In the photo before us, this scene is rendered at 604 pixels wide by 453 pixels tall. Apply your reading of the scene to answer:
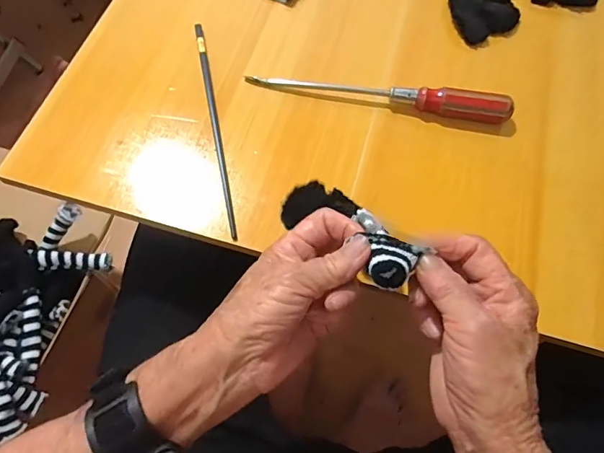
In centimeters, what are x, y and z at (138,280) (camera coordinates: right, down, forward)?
(-18.5, 6.2, 49.9)

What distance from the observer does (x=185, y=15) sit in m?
0.456

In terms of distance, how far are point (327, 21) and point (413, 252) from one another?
0.987ft

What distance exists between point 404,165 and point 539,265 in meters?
0.137

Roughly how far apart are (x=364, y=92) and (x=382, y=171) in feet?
0.291

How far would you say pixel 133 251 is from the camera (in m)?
0.502

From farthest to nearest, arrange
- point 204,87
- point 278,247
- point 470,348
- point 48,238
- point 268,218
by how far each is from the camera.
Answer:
point 48,238 > point 204,87 > point 268,218 > point 278,247 > point 470,348

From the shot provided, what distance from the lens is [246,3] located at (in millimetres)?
475

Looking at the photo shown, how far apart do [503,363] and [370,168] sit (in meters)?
0.205

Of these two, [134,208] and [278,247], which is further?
[134,208]

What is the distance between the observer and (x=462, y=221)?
14.61 inches

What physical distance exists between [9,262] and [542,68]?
66.5 cm

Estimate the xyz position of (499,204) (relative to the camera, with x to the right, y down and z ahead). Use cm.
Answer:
(17.1, -1.9, 38.0)

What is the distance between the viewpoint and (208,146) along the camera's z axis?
15.49 inches

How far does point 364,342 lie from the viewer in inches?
30.77

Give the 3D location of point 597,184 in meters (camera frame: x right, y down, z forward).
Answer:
(0.259, -0.037, 0.386)

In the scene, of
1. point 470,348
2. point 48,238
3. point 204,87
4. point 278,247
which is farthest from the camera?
point 48,238

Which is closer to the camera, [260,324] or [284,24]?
[260,324]

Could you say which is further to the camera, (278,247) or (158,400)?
(278,247)

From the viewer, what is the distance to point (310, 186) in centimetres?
33.1

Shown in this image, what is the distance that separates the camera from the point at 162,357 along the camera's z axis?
10.31 inches

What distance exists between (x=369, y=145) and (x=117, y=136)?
0.742ft

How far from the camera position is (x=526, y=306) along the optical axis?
0.845 feet
